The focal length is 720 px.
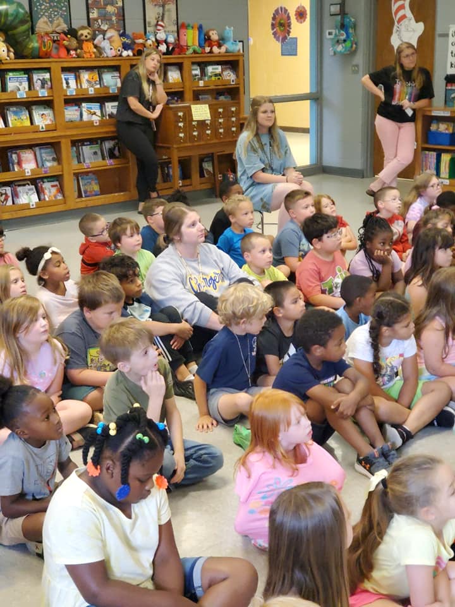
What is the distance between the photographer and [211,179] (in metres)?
7.67

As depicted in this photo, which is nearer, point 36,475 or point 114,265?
point 36,475

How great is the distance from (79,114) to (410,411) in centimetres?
497

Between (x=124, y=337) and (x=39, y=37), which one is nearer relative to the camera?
(x=124, y=337)

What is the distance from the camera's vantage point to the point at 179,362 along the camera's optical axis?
339cm

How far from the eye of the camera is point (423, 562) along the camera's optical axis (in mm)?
1673

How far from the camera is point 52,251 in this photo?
3381 millimetres

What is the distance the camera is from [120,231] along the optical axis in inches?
148

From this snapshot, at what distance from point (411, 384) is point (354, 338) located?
11.6 inches

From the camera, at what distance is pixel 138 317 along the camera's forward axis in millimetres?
3297

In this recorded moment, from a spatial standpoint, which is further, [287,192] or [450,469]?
[287,192]

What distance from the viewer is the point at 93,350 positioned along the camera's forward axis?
295 centimetres

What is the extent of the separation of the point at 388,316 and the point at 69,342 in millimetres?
1272

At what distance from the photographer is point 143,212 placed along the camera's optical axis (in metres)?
4.54

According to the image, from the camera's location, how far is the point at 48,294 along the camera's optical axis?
335cm

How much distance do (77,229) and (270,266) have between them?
10.4ft

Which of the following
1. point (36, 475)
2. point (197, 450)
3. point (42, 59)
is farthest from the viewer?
point (42, 59)

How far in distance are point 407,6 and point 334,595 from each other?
747 cm

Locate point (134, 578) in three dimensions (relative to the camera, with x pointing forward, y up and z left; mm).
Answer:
(1667, -639, 216)

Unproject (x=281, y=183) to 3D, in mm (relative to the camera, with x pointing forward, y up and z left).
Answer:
(4961, 827, -373)

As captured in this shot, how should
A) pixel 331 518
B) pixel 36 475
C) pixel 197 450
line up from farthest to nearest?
pixel 197 450 > pixel 36 475 > pixel 331 518

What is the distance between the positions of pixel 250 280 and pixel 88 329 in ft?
3.25

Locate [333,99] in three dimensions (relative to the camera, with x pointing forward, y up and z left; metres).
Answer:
(8.68, 2.46, -1.28)
